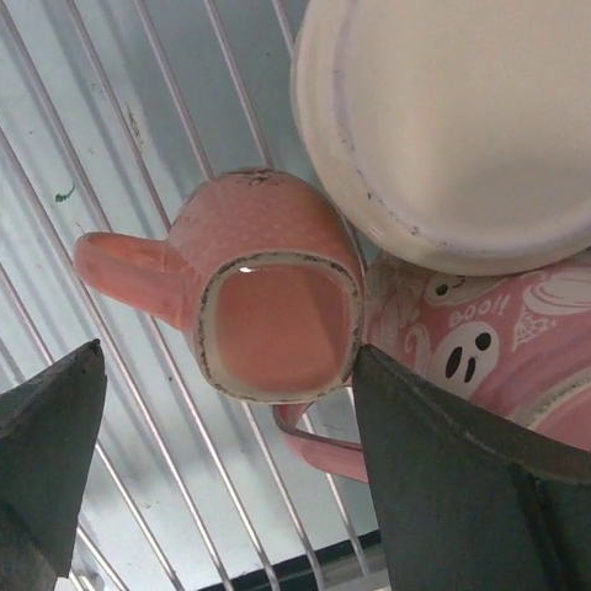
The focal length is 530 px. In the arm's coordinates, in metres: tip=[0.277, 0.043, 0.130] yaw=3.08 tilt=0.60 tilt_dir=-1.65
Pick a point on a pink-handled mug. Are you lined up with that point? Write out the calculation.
Pink-handled mug: at (249, 280)
Spot straight below the gripper: (227, 355)
Offset right in the image ≈ 0.005 m
Offset up in the image ≈ 0.025 m
Image right, in the arm's axes = (cos(yaw), sin(yaw)) = (cos(3.08), sin(3.08)) = (-0.998, 0.062)
Image up, in the arm's axes = (-sin(yaw), cos(yaw)) = (-0.062, -0.998)
Move = offset right × image right + offset up × image up = 0.005 × (-0.998, 0.062) + 0.025 × (-0.062, -0.998) = (-0.007, -0.025) m
Goal = tip + move = (0.277, 0.043) + (-0.007, -0.025) = (0.270, 0.018) m
Length of the move = √((-0.007)² + (-0.025)²) = 0.026 m
Lined up (within 0.02 m)? 0.026 ≥ 0.02, so no
